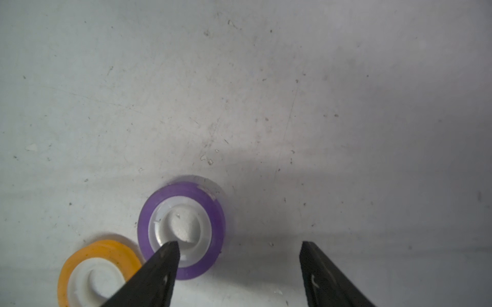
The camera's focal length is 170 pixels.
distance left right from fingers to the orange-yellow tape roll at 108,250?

Left by 8.2 cm.

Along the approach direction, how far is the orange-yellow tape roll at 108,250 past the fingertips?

0.7 cm.

